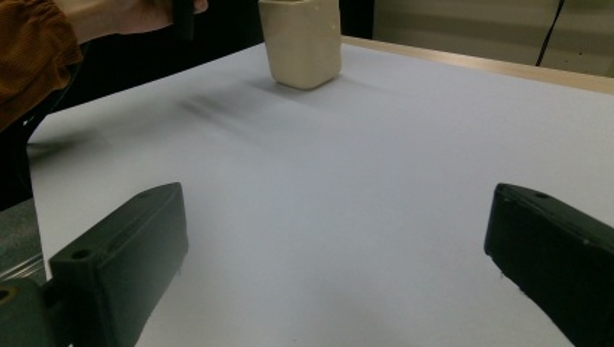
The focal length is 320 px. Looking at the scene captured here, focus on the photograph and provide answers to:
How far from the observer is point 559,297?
0.069 meters

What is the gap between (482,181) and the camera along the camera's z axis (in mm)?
246

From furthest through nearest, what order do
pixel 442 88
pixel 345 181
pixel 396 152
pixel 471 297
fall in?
pixel 442 88
pixel 396 152
pixel 345 181
pixel 471 297

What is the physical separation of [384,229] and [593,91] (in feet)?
1.134

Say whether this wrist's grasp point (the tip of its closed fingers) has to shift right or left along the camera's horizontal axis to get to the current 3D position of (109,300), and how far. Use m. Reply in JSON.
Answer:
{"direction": "left", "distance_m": 0.046}

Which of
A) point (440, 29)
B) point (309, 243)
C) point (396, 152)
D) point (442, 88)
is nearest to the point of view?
point (309, 243)

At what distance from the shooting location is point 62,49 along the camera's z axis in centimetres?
32.3

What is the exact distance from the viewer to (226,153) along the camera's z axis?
12.72 inches

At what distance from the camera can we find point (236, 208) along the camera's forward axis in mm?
256

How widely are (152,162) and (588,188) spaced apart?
38.0 cm

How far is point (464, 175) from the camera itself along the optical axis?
255mm

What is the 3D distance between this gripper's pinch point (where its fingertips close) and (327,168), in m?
0.172

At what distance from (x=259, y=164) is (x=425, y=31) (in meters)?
1.514

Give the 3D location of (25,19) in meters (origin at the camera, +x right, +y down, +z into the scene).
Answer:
(-0.271, -0.148, 0.302)

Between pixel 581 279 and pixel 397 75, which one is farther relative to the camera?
pixel 397 75

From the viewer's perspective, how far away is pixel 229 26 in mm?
919

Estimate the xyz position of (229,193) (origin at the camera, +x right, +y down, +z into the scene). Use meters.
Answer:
(-0.067, 0.018, 0.274)

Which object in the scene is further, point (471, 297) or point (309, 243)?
point (309, 243)

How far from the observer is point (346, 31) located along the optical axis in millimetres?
1355

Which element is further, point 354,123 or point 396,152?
point 354,123

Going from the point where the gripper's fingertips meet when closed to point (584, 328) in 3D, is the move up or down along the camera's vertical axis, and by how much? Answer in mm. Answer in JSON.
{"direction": "down", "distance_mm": 26}

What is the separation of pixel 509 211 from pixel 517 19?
4.976 feet

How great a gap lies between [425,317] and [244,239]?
12.9 centimetres

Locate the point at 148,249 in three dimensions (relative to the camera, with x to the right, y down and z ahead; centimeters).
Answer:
(-3.5, 1.7, 7.0)

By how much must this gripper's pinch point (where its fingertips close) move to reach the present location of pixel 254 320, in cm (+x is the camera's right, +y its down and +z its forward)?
(-3.9, 7.9, 6.9)

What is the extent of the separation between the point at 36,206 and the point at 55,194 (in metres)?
0.017

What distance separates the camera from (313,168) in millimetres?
287
